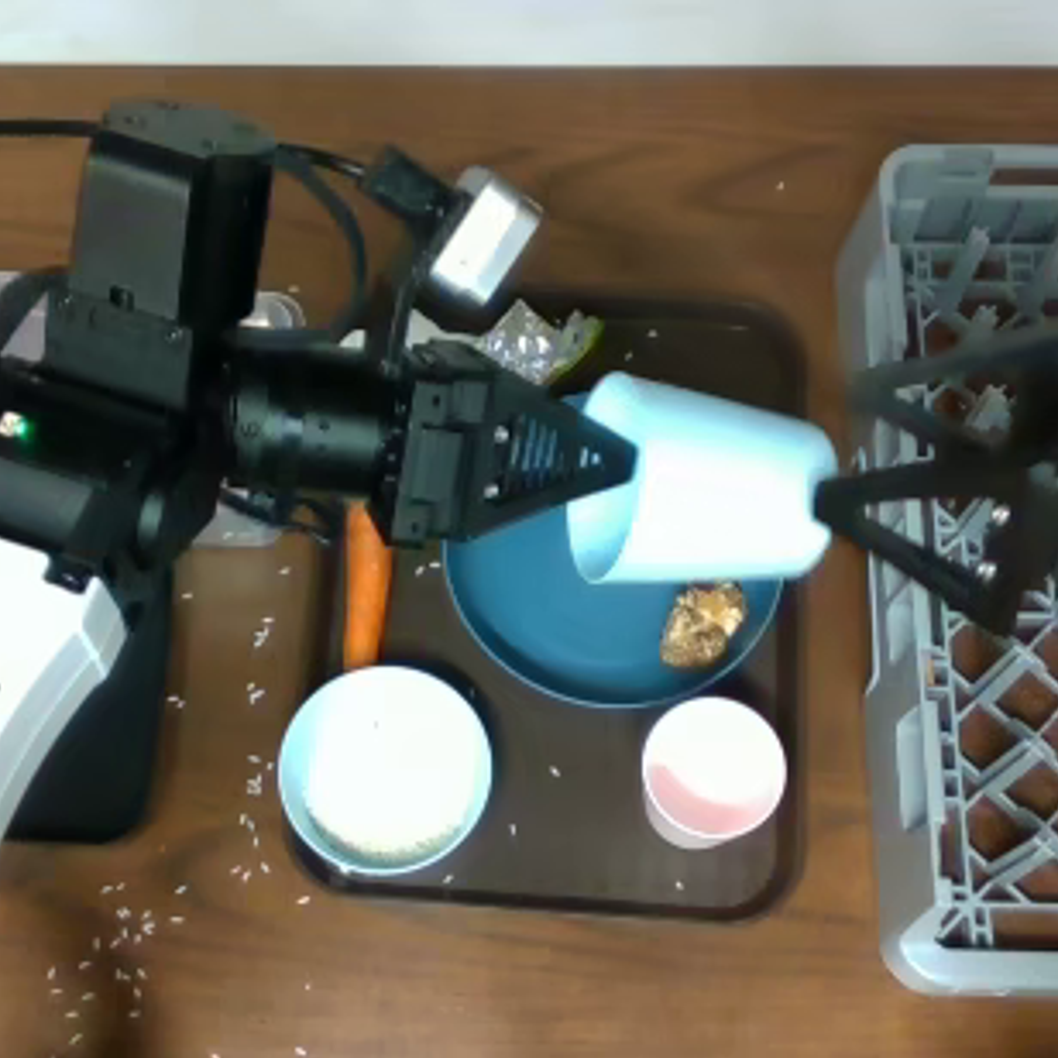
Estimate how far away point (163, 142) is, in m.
0.488
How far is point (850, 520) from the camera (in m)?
0.552
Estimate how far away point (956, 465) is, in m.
0.524
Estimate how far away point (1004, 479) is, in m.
0.508
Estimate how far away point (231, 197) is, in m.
0.500
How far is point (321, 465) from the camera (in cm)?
55.1
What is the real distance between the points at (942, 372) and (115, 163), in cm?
32.0
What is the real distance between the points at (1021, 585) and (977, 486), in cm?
3.7
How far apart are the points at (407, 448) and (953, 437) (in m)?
0.230
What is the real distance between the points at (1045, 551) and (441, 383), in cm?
20.5
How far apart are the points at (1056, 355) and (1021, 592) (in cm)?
11.4
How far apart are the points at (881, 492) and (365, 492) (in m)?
0.180
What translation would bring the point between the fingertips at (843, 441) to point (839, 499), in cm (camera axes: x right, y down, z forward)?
-1.0, 2.5, -3.6
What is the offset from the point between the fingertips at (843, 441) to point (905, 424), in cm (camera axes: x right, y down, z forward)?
3.2, -1.0, 3.1
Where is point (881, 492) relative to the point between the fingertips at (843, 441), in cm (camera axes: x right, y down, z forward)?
0.1, 2.3, -4.6
